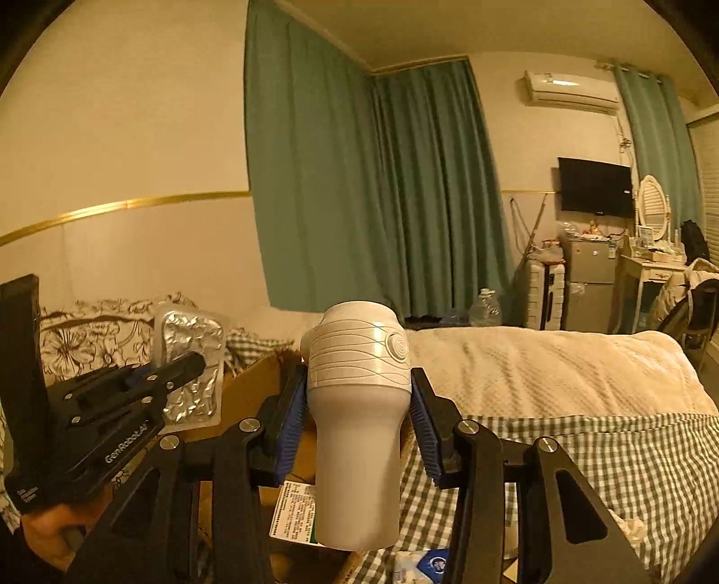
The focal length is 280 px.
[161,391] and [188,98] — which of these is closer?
[161,391]

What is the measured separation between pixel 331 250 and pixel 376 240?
612 millimetres

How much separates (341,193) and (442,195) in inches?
40.03

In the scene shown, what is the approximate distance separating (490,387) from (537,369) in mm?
103

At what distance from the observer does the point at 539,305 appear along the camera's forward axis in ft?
5.31

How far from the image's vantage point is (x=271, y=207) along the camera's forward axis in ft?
3.50

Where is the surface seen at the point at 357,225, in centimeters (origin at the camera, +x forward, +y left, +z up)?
(177.3, 0.7, 49.4)

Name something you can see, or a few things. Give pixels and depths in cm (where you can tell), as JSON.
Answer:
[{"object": "white bottle", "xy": [357, 448], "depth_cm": 8.1}, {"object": "bed", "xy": [599, 458]}]

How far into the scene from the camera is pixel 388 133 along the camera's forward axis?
2.14 m

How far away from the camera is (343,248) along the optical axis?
163.9 centimetres

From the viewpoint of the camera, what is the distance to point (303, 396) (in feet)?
0.32

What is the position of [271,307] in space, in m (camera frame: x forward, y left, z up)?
(0.989, 0.324, -0.025)

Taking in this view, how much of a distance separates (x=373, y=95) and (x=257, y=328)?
2367mm

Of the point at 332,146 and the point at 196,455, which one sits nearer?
the point at 196,455

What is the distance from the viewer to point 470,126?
1.83 metres

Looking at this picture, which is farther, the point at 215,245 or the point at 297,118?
the point at 297,118

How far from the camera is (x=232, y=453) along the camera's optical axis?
6.0 cm

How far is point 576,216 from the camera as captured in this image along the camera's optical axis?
5.261 feet
